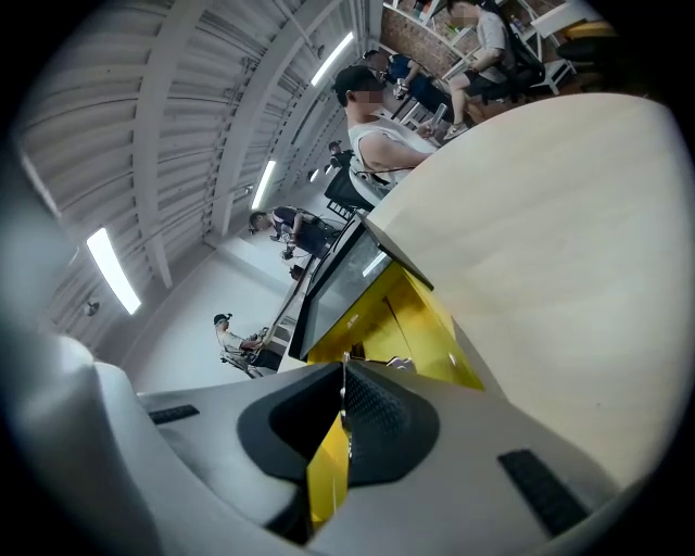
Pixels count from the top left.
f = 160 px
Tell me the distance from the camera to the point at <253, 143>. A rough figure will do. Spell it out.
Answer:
eight feet
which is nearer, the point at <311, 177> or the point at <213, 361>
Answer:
the point at <213, 361>
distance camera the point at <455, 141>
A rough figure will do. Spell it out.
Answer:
one foot
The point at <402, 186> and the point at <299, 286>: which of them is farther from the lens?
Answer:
the point at <299, 286>
